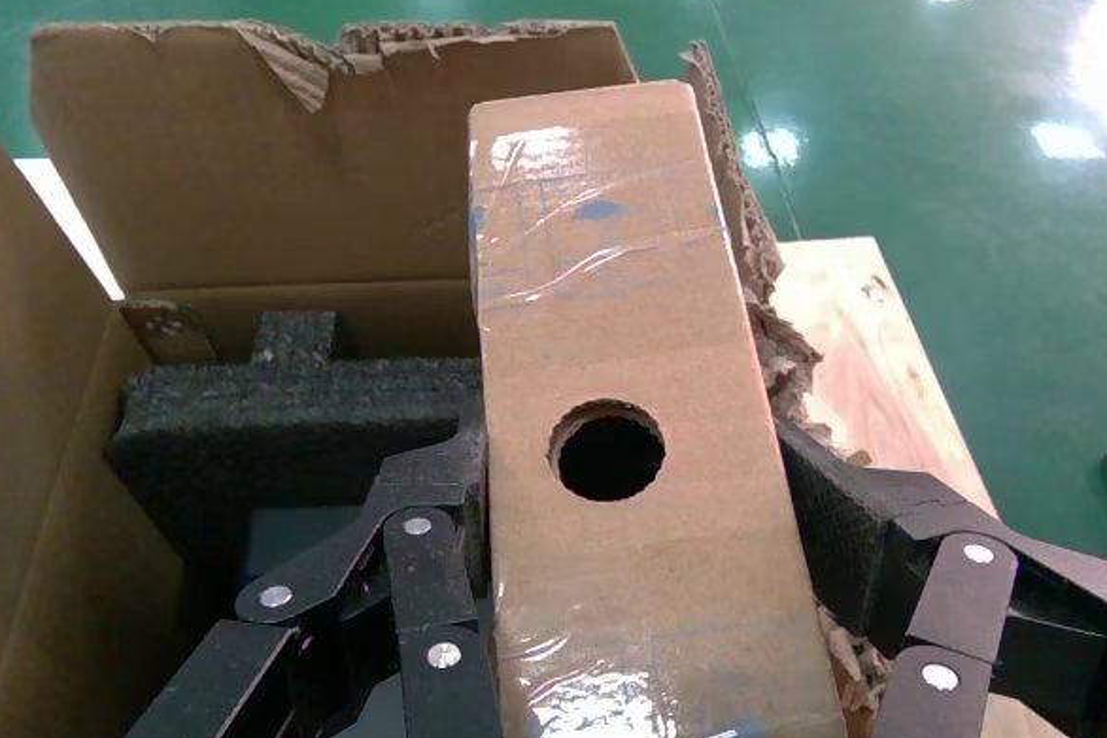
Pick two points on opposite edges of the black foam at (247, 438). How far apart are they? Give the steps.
Real size ≈ 16.6 cm
Edge pixels: (136, 495), (405, 359)
Apparent size = √((405 - 136)² + (495 - 359)²) = 301 px
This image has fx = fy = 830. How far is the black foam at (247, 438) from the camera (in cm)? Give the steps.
Depth = focal length × real size / apparent size = 830 × 16.6 / 301 = 45.8 cm
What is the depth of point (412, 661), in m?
0.091
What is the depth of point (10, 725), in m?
0.333
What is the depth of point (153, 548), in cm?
46.8
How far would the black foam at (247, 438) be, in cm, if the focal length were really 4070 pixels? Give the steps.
Depth = focal length × real size / apparent size = 4070 × 16.6 / 301 = 224.5 cm
